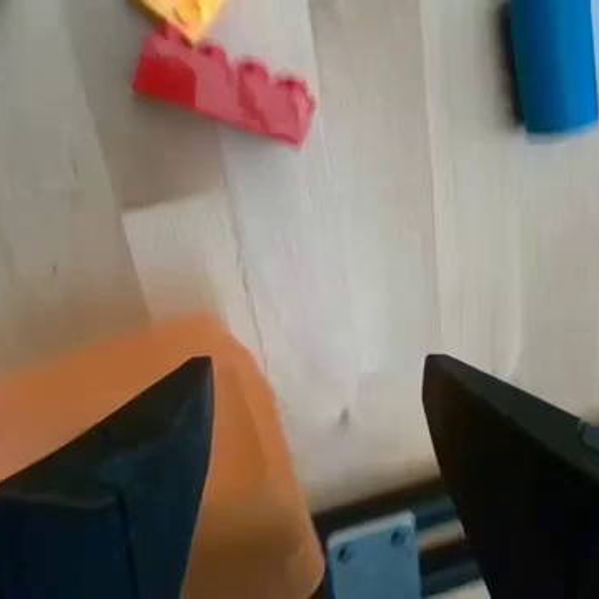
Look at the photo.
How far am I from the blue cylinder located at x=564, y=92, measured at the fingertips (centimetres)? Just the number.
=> 19.1
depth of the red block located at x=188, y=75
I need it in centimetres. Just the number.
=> 18.7
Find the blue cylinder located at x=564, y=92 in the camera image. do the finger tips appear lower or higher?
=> lower
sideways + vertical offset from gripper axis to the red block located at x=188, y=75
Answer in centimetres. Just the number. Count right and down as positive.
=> -3.9, -6.3
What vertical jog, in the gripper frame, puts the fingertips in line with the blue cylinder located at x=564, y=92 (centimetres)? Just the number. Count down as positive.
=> -5.8
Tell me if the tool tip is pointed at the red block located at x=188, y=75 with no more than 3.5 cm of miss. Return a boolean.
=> false
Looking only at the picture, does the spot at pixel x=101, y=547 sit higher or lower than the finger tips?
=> lower
